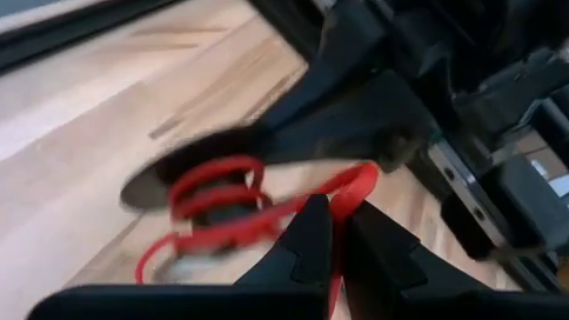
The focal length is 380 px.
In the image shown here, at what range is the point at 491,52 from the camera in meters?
0.141

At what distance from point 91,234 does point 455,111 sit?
241 mm

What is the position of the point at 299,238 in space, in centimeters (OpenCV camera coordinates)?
(0.3, 1.5, 7.5)

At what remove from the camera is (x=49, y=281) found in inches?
9.35

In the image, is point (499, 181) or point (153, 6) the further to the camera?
point (153, 6)

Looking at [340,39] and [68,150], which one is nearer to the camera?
[340,39]

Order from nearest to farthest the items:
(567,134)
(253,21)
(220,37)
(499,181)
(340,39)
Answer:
(499,181) → (340,39) → (220,37) → (253,21) → (567,134)

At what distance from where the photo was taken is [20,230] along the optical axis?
24.0cm

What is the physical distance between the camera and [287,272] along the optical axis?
6.2cm

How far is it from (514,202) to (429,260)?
91 millimetres

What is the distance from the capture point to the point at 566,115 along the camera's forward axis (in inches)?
30.49

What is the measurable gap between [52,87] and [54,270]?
139mm

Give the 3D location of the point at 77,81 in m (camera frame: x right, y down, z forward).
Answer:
(-0.168, -0.063, 0.307)

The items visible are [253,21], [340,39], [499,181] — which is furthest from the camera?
[253,21]

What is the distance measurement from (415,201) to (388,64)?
39.3 cm

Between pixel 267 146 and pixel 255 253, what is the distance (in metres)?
0.196

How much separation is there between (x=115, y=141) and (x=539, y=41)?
28.5 centimetres

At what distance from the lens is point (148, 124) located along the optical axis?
32.9 cm

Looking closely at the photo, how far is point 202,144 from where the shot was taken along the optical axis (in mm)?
146

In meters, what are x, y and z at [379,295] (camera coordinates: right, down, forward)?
(0.016, 0.023, 0.064)

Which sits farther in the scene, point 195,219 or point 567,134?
point 567,134

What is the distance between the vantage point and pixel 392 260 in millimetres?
66

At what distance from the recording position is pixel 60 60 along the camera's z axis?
0.306 metres
